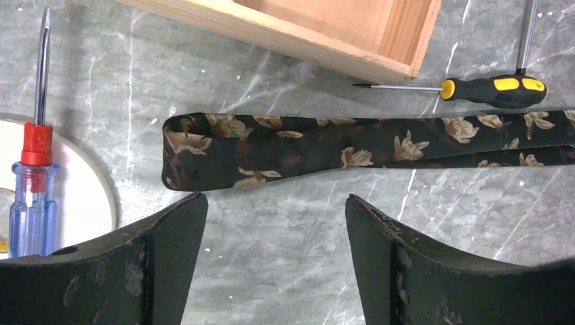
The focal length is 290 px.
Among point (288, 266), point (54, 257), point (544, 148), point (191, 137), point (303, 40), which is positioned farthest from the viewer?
point (544, 148)

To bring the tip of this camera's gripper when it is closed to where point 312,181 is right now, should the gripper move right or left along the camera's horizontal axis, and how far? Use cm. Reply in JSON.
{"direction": "right", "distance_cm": 2.5}

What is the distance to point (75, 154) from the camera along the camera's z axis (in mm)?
175

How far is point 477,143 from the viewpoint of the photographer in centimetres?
23.2

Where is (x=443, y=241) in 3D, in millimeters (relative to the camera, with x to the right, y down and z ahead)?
(142, 70, 263)

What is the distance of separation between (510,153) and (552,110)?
0.200ft

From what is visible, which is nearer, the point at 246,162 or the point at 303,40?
the point at 303,40

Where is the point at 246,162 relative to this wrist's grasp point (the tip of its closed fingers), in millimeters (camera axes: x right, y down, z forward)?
(-20, -19, 43)

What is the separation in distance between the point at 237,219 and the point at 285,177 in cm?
4.8

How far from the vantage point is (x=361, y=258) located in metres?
0.117

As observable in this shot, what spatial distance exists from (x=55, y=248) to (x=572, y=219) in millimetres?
447

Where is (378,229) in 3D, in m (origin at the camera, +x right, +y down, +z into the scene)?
(0.030, 0.021, 0.096)

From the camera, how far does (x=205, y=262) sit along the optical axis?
217mm

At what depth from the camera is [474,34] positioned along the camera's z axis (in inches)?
9.01

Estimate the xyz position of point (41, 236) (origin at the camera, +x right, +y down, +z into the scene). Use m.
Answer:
(-0.141, 0.042, 0.166)

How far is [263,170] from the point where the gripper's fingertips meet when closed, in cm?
5.2

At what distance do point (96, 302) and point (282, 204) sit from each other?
162mm

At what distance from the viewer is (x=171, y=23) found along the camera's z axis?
0.594 feet

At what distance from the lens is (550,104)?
25.9 cm

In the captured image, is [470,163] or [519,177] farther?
[519,177]

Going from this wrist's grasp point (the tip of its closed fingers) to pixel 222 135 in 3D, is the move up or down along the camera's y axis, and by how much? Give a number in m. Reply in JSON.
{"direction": "up", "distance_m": 0.037}

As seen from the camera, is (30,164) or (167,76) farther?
(167,76)

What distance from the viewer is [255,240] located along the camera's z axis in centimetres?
22.2

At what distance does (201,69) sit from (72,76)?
76 millimetres

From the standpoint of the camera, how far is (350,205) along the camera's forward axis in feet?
0.447

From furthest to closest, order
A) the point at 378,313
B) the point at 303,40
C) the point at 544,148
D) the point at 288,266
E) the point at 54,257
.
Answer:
the point at 544,148 → the point at 288,266 → the point at 303,40 → the point at 378,313 → the point at 54,257

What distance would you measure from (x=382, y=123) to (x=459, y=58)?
0.087 metres
